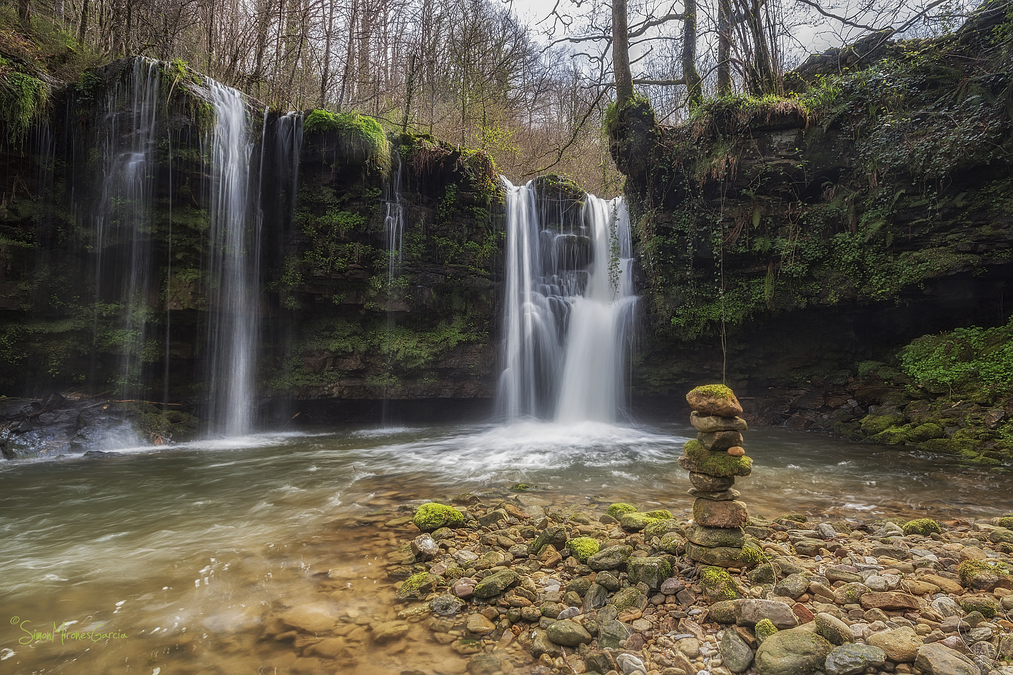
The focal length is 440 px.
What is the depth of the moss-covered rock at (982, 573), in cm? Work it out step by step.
Edges: (957, 570), (1012, 582)
Real size ≈ 35.3 cm
Apparent size = √((1012 - 957)² + (582 - 570)²) = 56 px
Depth = focal length × real size / apparent size = 440 × 35.3 / 56 = 277.4 cm
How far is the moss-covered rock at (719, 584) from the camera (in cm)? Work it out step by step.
Edges: (699, 584), (737, 584)
Real size ≈ 23.7 cm
Apparent size = 737 - 699 = 38 px
Depth = focal length × real size / apparent size = 440 × 23.7 / 38 = 274.4 cm
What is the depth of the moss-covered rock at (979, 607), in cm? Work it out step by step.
Edges: (959, 601), (998, 610)
Real size ≈ 21.5 cm
Apparent size = √((998 - 959)² + (610 - 601)²) = 40 px
Depth = focal length × real size / apparent size = 440 × 21.5 / 40 = 236.5 cm
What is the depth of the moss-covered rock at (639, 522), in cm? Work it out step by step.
Edges: (621, 518), (663, 518)
Real size ≈ 37.8 cm
Apparent size = 663 - 621 = 42 px
Depth = focal length × real size / apparent size = 440 × 37.8 / 42 = 396.0 cm
